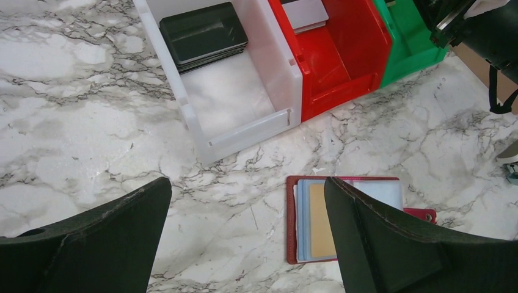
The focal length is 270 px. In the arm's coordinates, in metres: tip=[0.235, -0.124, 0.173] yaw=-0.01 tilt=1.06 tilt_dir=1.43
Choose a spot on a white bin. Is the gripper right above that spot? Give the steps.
White bin: at (238, 96)
Where the gripper would land: (220, 190)
Gap right in the picture ≈ 0.019 m
Gap up in the picture ≈ 0.112 m
Picture right, in the arm's axes = (cos(yaw), sin(yaw)) = (cos(-0.01), sin(-0.01)) = (1.000, -0.010)
Picture up, in the arm's axes = (-sin(yaw), cos(yaw)) = (0.010, 1.000)
Move = gap right * picture right + gap up * picture up = 0.019 * (1.000, -0.010) + 0.112 * (0.010, 1.000) = (0.020, 0.112) m
New position = tip + move = (0.235, -0.124) + (0.020, 0.112) = (0.255, -0.012) m
Length of the move = sqrt(0.020^2 + 0.112^2) = 0.114 m
Lined up (within 0.02 m)? 0.114 >= 0.02, so no
